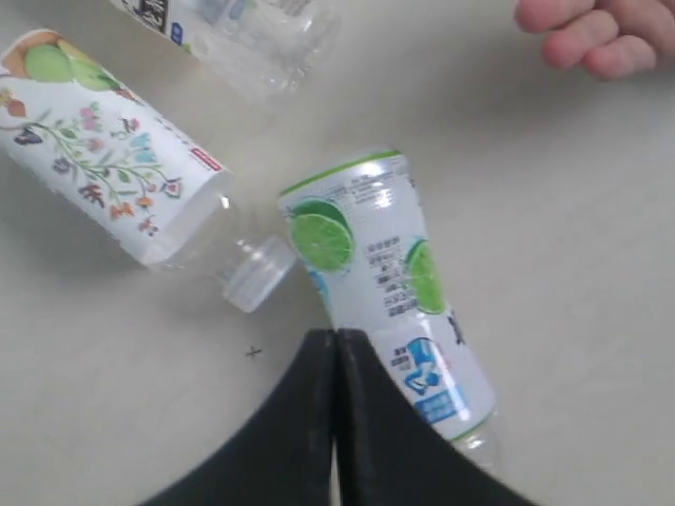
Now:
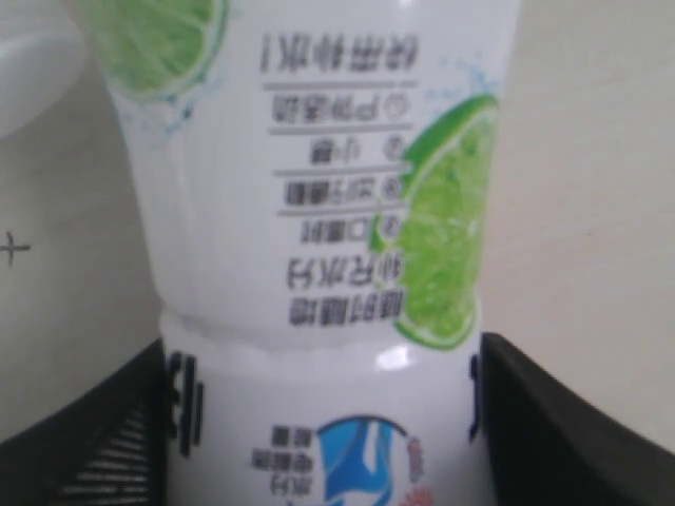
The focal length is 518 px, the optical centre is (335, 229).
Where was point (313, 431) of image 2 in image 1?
[405, 347]
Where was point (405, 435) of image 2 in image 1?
[433, 342]
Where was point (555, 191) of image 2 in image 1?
[469, 267]
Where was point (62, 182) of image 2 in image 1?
[268, 316]
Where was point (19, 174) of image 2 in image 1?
[249, 317]
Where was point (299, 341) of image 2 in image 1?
[393, 324]
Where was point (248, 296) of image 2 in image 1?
[375, 314]
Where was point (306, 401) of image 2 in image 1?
[400, 341]
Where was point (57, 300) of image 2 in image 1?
[271, 372]
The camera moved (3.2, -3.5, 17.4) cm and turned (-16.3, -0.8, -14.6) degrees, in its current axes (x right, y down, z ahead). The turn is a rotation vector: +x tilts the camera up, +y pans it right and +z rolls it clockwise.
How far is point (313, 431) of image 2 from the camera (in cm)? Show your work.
In image 1: (405, 347)
Lens distortion: small
With the camera's turn undone = (405, 347) rotated by (16.3, 0.8, 14.6) degrees = (398, 214)
Shift in y = 214 − 431 = -217 px
Pixels from centre = 214 − 229 = -15 px
Depth = (focal length × move down − pixels from centre × move ahead) ÷ shift = (518 × (-3.5) − (-15) × 17.4) ÷ (-217) = (-1813 − (-261)) ÷ (-217) = -1552 ÷ (-217) = 7.2 cm
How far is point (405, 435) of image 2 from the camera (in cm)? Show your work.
In image 1: (433, 342)
Lens distortion: small
With the camera's turn undone = (433, 342) rotated by (16.3, 0.8, 14.6) degrees = (425, 216)
Shift in y = 216 − 435 = -219 px
Pixels from centre = 216 − 229 = -13 px
Depth = (focal length × move down − pixels from centre × move ahead) ÷ shift = (518 × (-3.5) − (-13) × 17.4) ÷ (-219) = (-1813 − (-226.2)) ÷ (-219) = -1586.8 ÷ (-219) = 7.2 cm
